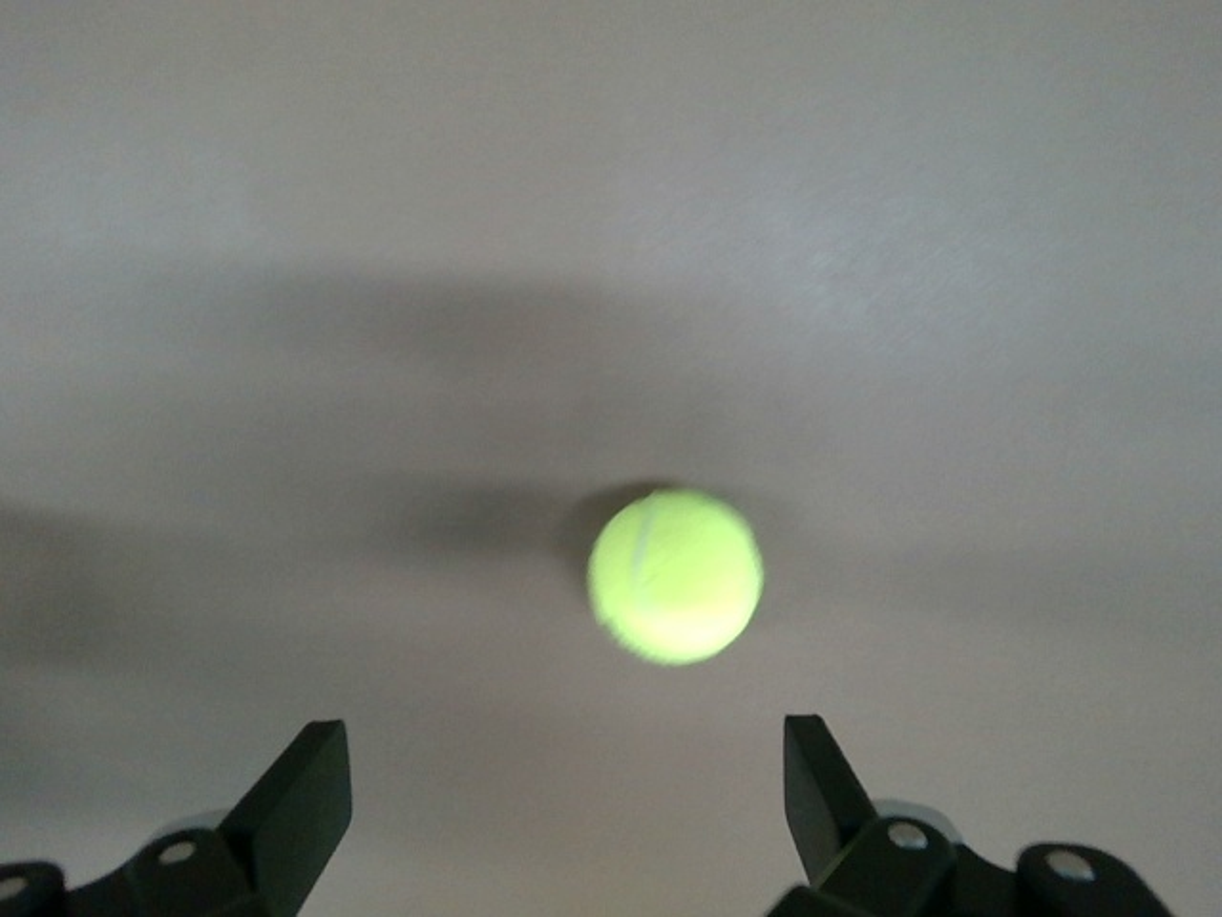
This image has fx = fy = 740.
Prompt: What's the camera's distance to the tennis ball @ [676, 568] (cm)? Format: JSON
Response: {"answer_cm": 27.2}

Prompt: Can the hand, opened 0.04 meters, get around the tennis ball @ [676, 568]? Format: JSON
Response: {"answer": false}

